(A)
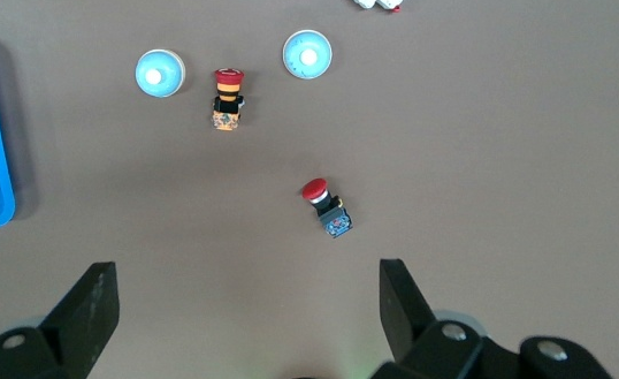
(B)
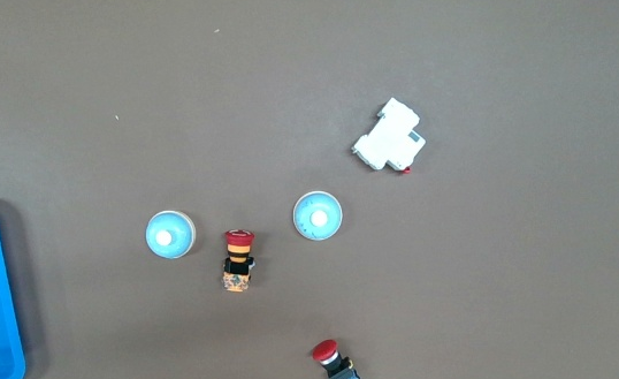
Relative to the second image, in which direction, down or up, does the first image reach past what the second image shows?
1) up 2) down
2) down
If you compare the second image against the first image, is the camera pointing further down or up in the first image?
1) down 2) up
1) down
